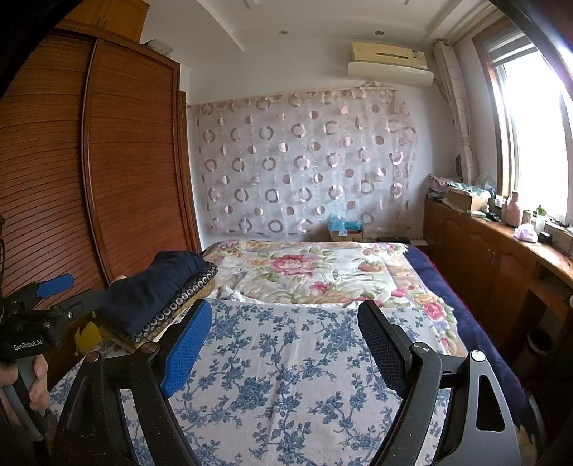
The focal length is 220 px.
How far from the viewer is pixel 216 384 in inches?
11.20

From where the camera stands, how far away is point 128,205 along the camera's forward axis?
0.78 meters

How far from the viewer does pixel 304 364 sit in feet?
1.05

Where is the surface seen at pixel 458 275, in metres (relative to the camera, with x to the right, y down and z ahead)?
(1.355, 0.238, 1.326)

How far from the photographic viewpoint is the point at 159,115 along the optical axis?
909 millimetres

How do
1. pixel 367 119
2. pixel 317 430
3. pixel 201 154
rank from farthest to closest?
1. pixel 201 154
2. pixel 367 119
3. pixel 317 430

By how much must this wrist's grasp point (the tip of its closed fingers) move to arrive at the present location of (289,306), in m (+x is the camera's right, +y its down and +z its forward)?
(0.010, 0.097, 0.340)

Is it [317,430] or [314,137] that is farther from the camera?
[314,137]

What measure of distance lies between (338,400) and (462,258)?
1659 mm

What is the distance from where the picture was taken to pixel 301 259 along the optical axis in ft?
4.29

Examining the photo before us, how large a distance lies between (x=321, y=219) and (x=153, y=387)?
2.15 m

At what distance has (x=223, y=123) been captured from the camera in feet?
6.31

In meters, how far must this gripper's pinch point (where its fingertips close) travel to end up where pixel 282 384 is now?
0.23

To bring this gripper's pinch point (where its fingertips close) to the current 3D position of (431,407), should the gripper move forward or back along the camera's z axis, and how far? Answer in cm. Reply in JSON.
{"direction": "back", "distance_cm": 8.6}

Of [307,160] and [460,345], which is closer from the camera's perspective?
[460,345]

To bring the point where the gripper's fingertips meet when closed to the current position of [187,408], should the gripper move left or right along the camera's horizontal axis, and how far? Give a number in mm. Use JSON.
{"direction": "left", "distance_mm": 142}

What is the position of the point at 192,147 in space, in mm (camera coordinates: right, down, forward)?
(-980, -1029, 2040)

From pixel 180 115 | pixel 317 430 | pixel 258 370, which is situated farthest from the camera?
pixel 180 115

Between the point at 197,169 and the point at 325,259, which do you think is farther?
the point at 197,169

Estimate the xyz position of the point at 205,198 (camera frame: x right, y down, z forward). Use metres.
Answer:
(-0.844, -0.487, 2.208)

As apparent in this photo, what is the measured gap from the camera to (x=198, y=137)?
199.5 cm

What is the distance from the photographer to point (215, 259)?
1.34 metres

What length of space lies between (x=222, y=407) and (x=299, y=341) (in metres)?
0.18

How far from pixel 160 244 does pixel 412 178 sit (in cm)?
219.8

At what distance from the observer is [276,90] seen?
5.799 feet

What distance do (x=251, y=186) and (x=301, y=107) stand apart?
0.93 m

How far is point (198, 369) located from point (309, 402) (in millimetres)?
191
